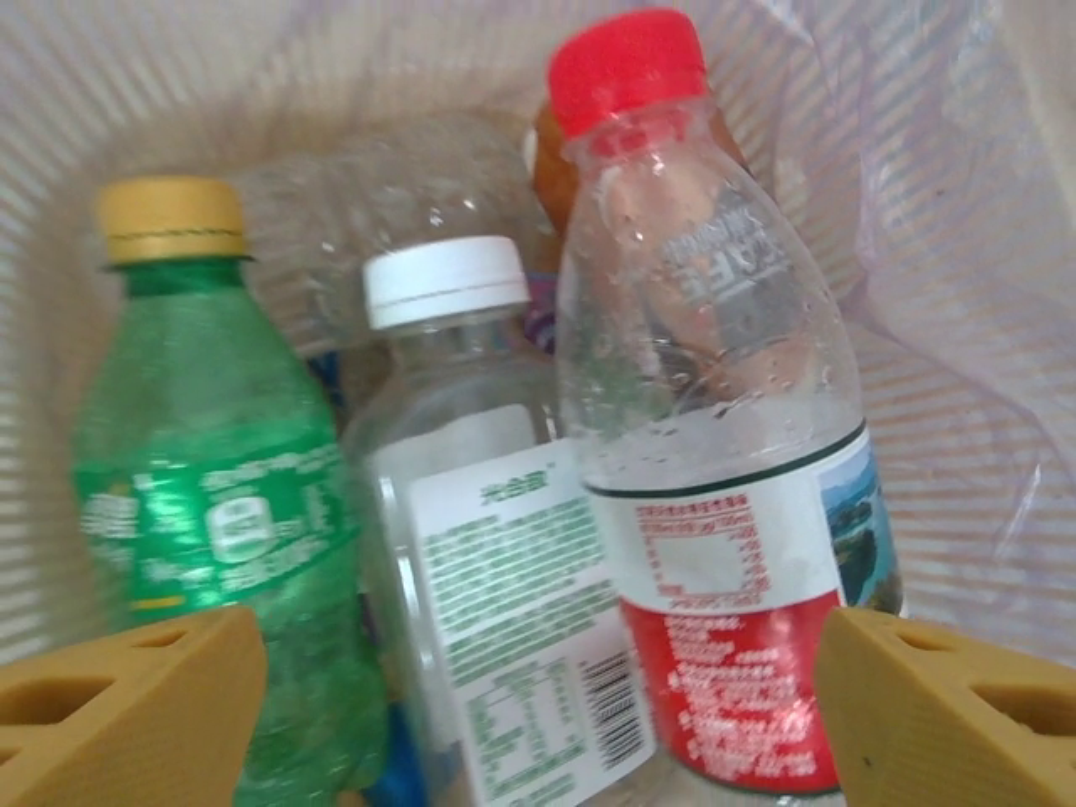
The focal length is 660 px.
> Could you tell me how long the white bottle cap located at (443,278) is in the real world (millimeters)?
38mm
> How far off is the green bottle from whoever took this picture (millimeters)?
137mm
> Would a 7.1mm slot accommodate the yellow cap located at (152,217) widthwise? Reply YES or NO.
NO
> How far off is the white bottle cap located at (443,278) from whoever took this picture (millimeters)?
158mm
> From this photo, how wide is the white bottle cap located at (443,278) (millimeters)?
17mm
